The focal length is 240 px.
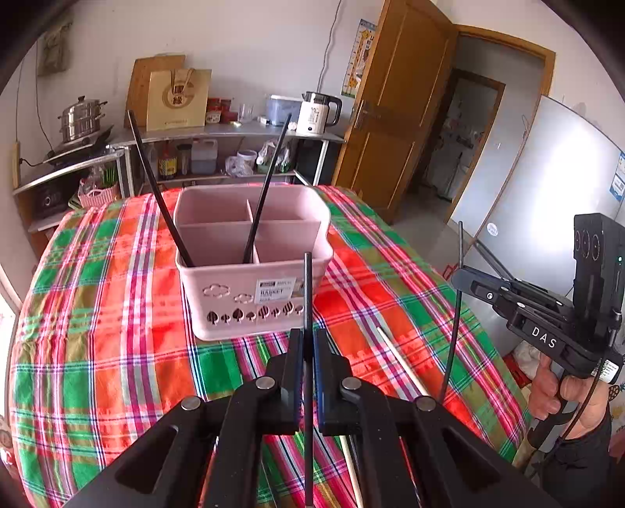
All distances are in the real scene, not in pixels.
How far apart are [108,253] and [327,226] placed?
35.7cm

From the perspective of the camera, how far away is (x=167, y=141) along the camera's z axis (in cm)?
100.8

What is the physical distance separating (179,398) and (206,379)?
1.46 inches

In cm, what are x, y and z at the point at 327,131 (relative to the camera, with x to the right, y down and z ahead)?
(10.4, -84.4, 124.9)

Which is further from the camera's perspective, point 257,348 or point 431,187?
point 431,187

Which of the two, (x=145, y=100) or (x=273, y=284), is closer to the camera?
(x=273, y=284)

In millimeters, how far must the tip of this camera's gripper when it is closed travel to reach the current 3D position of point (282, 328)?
159

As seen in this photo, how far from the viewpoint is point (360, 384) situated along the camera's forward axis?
7.7 cm

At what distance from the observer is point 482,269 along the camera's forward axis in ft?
2.792

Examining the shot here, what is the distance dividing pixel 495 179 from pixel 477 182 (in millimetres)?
245

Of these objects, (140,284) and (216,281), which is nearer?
(216,281)

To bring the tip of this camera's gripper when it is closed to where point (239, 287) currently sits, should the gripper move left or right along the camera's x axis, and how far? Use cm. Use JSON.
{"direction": "left", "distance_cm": 6.4}

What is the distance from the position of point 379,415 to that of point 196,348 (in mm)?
230

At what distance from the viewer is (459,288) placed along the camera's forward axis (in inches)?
6.66

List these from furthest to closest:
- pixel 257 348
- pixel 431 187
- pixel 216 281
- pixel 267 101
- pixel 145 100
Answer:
pixel 431 187
pixel 267 101
pixel 145 100
pixel 257 348
pixel 216 281

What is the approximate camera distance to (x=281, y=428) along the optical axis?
0.217 ft

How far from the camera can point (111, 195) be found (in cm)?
78.2

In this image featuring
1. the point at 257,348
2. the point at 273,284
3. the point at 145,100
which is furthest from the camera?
the point at 145,100

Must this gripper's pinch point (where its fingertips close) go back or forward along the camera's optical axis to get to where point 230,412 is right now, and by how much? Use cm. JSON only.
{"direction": "back", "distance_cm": 6.7}

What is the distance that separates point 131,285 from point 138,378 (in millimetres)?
140

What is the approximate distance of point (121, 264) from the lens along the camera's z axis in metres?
0.287

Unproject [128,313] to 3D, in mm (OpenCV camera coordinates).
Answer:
(-228, 50, 237)

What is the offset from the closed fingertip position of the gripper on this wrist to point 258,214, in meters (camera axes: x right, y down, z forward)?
(-0.047, -0.089, 0.084)

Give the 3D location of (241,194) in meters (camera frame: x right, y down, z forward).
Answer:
(-0.075, -0.087, 0.246)

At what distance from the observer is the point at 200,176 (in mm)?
1243

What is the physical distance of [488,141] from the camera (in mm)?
1810

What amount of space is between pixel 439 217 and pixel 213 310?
316.7 centimetres
